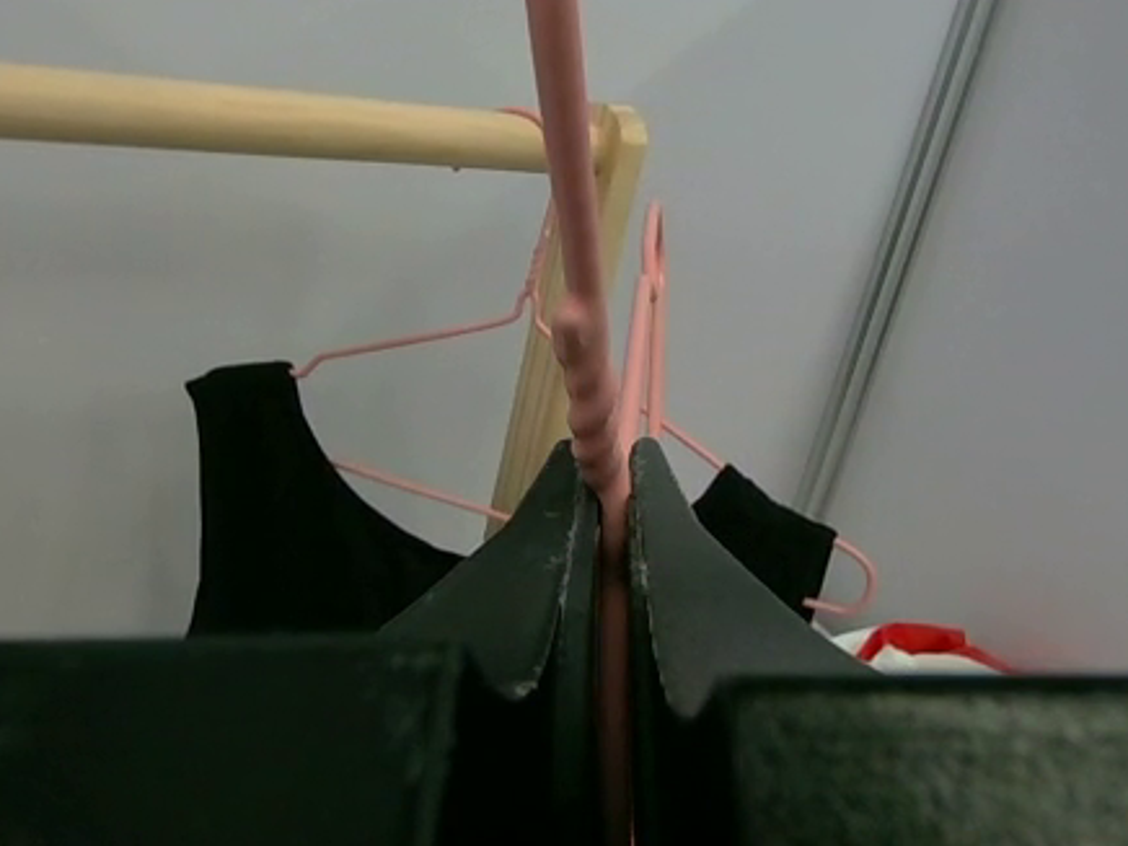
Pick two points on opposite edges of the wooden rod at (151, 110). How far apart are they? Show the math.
Actual size ~ 2.6 cm
Edge pixels: (149, 146), (154, 79)
Size in the image = sqrt((154 - 149)**2 + (146 - 79)**2) = 67 px
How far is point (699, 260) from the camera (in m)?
0.940
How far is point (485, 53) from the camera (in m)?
0.735
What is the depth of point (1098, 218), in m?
0.908
